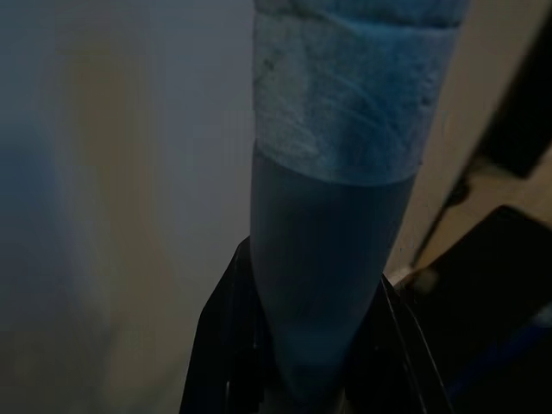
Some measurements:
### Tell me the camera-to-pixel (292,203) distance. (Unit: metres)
0.055 m

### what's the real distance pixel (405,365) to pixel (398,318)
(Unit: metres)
0.010 m

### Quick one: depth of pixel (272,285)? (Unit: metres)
0.061 m

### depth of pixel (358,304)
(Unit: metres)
0.062 m

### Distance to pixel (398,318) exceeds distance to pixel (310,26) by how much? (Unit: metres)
0.024 m

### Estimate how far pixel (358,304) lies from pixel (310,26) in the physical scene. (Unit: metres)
0.045 m

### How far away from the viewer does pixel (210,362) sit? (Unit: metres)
0.062 m

